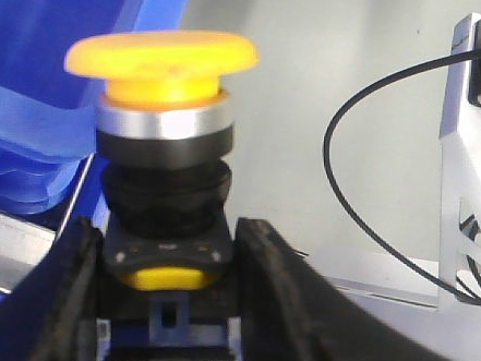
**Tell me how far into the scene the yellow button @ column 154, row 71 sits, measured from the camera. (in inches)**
3.8 inches

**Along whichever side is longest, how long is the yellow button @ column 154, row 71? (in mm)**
34 millimeters

